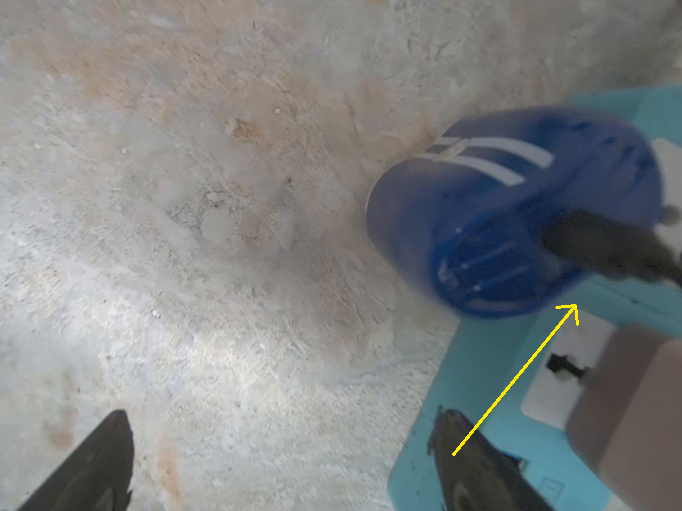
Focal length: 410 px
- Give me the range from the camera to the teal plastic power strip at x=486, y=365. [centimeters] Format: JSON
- {"answer_cm": 13.0}
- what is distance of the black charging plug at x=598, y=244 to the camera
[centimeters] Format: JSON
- {"answer_cm": 7.1}
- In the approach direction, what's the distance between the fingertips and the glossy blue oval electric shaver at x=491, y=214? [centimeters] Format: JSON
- {"answer_cm": 0.8}
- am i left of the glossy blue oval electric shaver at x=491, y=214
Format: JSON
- {"answer": true}
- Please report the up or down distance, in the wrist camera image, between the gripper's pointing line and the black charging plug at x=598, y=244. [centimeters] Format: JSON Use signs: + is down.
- {"down_cm": -4.9}
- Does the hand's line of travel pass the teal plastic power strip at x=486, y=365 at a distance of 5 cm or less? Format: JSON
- {"answer": false}
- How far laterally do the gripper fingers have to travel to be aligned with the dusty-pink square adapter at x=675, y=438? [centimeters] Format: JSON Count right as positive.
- {"right_cm": 9.2}
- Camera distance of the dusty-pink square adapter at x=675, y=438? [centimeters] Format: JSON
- {"answer_cm": 9.6}
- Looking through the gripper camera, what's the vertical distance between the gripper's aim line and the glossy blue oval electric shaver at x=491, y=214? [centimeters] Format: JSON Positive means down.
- {"down_cm": -4.9}
